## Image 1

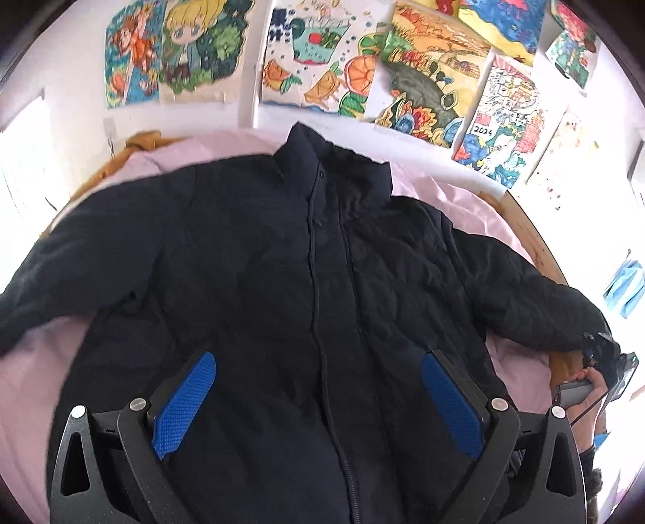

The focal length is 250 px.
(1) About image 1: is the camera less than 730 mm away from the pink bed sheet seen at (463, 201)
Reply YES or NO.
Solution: YES
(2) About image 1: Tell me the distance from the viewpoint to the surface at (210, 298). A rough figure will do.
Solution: The camera is 255 mm from the surface at (210, 298).
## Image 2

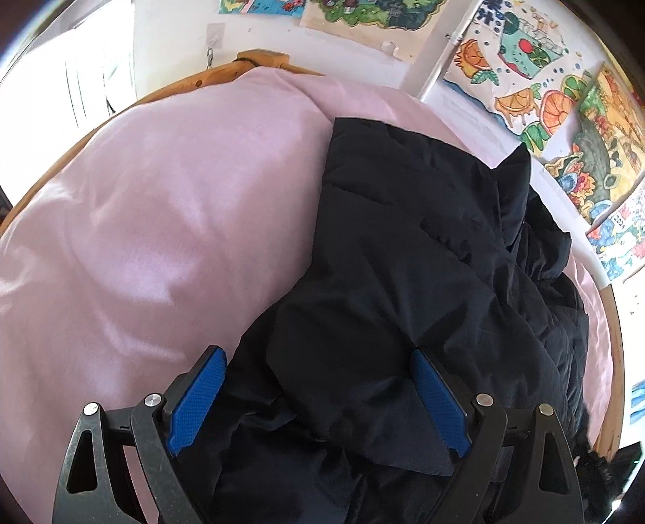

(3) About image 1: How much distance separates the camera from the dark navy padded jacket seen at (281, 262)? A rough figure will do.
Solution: 321 mm.
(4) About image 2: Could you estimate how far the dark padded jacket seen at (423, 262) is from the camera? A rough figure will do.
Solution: The depth is 134 mm.
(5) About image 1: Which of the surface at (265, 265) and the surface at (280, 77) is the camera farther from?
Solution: The surface at (280, 77) is more distant.
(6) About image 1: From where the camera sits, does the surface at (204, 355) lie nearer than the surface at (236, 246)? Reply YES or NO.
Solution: YES
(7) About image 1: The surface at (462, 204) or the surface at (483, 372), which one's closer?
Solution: The surface at (483, 372) is in front.
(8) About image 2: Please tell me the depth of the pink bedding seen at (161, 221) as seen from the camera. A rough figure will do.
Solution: 120 mm or so.
